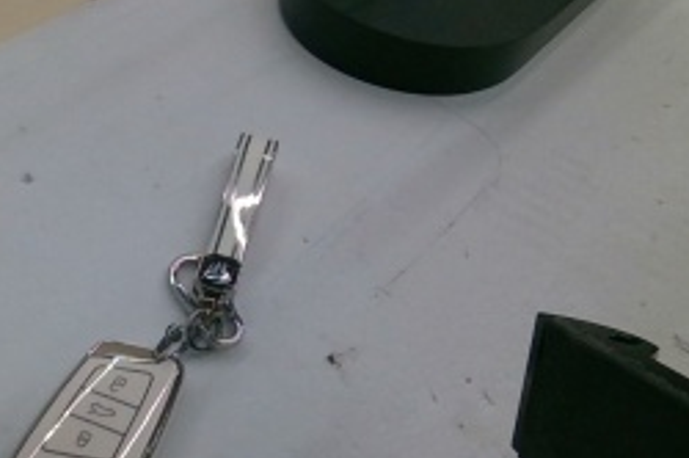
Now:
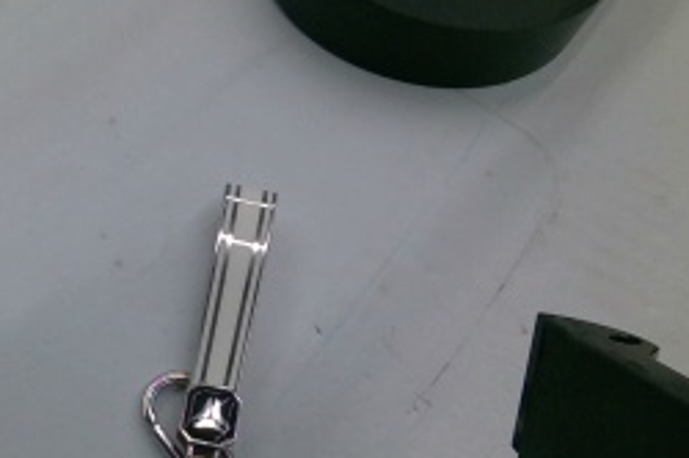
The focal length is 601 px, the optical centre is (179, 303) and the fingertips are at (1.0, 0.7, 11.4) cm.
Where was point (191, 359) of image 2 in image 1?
[206, 248]
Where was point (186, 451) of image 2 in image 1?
[198, 296]
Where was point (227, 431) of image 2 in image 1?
[230, 283]
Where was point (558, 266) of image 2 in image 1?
[496, 214]
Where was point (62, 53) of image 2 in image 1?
[124, 52]
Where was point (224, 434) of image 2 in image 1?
[228, 284]
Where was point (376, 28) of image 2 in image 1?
[361, 43]
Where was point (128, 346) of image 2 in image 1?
[159, 236]
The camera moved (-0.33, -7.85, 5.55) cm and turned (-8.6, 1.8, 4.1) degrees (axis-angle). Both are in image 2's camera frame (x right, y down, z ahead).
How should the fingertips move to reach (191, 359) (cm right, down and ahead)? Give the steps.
Same point in image 1: (206, 248)
Lens distortion: small
With the camera's turn undone = (206, 248) rotated by (8.6, -1.8, -4.1) degrees = (180, 154)
Shift in y = 154 − 359 = -205 px
Pixels from centre = 154 − 303 = -149 px
Depth = (focal length × move down − pixels from centre × move ahead) ÷ shift = (601 × (-7.85) − (-149) × 5.55) ÷ (-205) = (-4717.85 − (-826.95)) ÷ (-205) = -3890.9 ÷ (-205) = 19.0 cm
Right of the camera = (x − centre x) × depth ÷ focal length = (191 − 179) × 19.0 ÷ 601 = 0.4 cm
Down from the camera = (y − centre y) × depth ÷ focal length = (359 − 303) × 19.0 ÷ 601 = 1.8 cm
Offset = (right, down, depth) − fingertips = (0.4, 1.8, 19.0) − (1.0, 0.7, 11.4) = (-0.6, 1.1, 7.6) cm
Between the fingers? no
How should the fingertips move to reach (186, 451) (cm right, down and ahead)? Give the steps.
Same point in image 1: (198, 296)
Lens distortion: small
With the camera's turn undone = (198, 296) rotated by (8.6, -1.8, -4.1) degrees = (175, 204)
Shift in y = 204 − 451 = -247 px
Pixels from centre = 204 − 303 = -99 px
Depth = (focal length × move down − pixels from centre × move ahead) ÷ shift = (601 × (-7.85) − (-99) × 5.55) ÷ (-247) = (-4717.85 − (-549.45)) ÷ (-247) = -4168.4 ÷ (-247) = 16.9 cm
Right of the camera = (x − centre x) × depth ÷ focal length = (186 − 179) × 16.9 ÷ 601 = 0.2 cm
Down from the camera = (y − centre y) × depth ÷ focal length = (451 − 303) × 16.9 ÷ 601 = 4.2 cm
Offset = (right, down, depth) − fingertips = (0.2, 4.2, 16.9) − (1.0, 0.7, 11.4) = (-0.8, 3.5, 5.5) cm
Between the fingers? no
